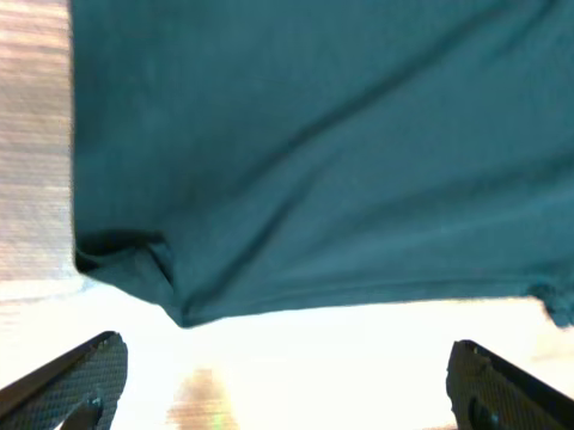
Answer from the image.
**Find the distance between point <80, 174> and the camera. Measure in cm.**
Somewhere near 22.8 centimeters.

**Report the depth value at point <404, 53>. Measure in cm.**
23.8 centimeters or so.

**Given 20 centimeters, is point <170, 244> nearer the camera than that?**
No.

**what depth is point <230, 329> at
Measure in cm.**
Somewhere near 29.7 centimeters.

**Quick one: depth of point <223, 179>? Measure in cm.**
Estimated at 24.8 centimeters.

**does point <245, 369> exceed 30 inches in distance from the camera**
No.

